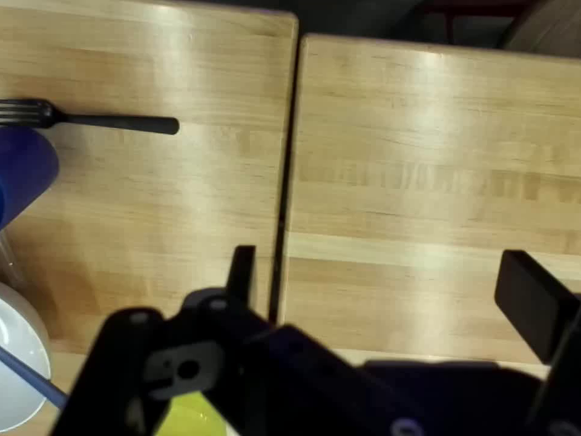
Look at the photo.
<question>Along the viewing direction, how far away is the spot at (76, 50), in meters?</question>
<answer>0.370 m</answer>
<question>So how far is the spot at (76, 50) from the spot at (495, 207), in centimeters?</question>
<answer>39.4 cm</answer>
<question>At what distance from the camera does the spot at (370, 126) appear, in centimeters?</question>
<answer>39.2 cm</answer>
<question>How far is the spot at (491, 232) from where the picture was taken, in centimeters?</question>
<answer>42.6 cm</answer>
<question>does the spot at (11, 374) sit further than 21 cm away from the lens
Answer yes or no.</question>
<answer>yes</answer>
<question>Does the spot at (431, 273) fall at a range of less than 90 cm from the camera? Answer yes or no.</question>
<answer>yes</answer>
